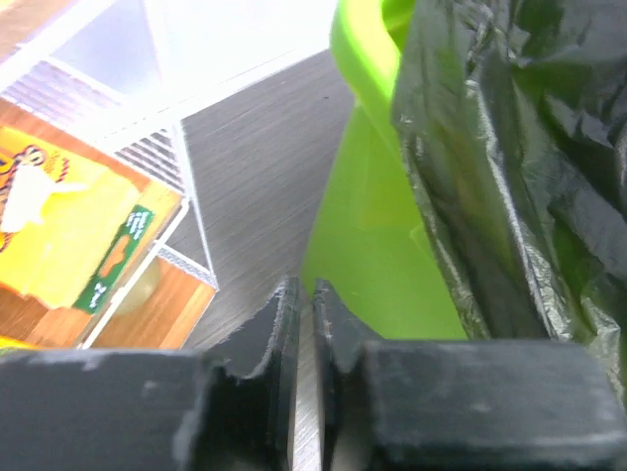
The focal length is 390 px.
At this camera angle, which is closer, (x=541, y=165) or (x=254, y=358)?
(x=254, y=358)

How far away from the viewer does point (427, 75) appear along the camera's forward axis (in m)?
0.14

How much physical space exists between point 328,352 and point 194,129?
0.54 meters

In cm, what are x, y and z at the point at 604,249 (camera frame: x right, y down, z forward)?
(9.3, 0.4, 12.2)

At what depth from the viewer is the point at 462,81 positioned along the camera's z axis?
0.13 meters

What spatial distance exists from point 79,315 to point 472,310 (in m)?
0.20

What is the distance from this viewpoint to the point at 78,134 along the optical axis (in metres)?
0.25

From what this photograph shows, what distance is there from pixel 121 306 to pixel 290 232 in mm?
223

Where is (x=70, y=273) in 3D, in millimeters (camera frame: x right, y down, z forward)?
(-115, 18, 183)

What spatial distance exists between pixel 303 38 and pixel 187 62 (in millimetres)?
211

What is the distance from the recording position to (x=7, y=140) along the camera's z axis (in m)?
0.19

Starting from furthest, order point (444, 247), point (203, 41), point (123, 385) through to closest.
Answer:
point (203, 41) → point (444, 247) → point (123, 385)

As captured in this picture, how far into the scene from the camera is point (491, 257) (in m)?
0.13

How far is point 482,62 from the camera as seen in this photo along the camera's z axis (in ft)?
0.43

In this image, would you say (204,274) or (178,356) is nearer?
(178,356)

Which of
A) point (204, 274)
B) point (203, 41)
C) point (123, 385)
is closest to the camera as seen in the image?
point (123, 385)

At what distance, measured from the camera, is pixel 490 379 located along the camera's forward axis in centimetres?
3.3

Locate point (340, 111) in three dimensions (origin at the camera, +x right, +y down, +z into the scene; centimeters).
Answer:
(4.2, -19.5, 61.3)

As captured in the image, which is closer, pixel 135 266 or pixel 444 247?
pixel 444 247

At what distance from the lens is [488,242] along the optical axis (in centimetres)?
13.0

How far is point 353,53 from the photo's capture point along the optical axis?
0.507 feet

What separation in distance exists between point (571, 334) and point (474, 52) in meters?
0.10

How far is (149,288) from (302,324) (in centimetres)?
18.5
